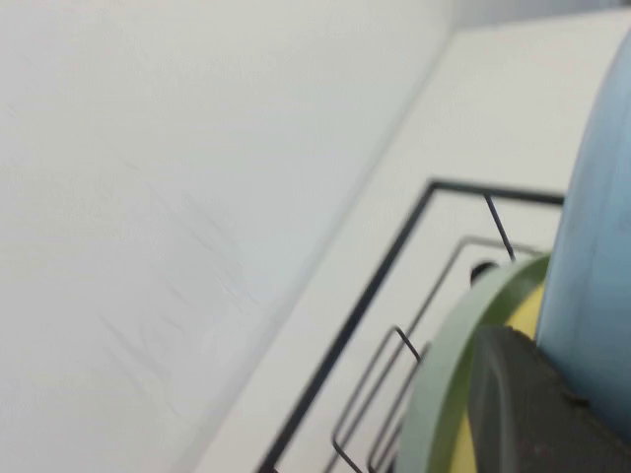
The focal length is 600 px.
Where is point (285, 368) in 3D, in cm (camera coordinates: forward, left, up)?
(55.7, 2.2, -11.5)

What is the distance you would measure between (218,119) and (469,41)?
0.335 meters

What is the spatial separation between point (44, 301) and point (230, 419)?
198 millimetres

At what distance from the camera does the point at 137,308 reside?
0.519 meters

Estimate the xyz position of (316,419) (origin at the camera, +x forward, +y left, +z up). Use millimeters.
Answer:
(495, -6, -145)

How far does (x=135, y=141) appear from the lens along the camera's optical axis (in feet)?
1.635

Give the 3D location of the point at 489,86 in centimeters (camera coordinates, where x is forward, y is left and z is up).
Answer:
(63.3, -19.0, 16.7)

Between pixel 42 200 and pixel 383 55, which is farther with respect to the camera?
pixel 383 55

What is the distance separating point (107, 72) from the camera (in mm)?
477

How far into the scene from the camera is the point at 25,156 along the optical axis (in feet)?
1.469

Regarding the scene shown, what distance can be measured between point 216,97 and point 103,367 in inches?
10.06

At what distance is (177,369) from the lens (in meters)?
0.552

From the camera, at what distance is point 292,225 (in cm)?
61.2

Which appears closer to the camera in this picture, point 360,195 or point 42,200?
point 42,200

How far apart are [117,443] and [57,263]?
0.559 feet

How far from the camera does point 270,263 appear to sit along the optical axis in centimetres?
59.9

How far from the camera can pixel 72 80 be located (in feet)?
1.513

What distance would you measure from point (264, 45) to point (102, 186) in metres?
0.205

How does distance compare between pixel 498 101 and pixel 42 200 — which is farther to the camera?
pixel 498 101

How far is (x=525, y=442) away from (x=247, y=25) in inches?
21.11

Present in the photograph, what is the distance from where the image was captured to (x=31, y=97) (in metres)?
0.445
